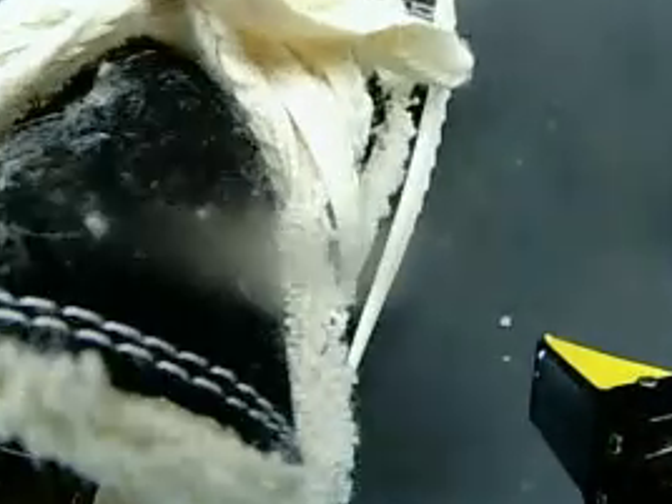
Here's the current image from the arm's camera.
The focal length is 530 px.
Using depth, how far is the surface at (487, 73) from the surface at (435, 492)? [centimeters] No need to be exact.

roughly 14cm

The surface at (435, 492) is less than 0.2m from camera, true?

Yep.

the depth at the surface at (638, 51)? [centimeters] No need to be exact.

The surface at (638, 51) sits about 15cm away.

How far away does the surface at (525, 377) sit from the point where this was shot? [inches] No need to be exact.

Approximately 6in.

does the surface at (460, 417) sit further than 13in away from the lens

Nope.

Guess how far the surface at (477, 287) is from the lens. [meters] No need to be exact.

That's 0.16m.

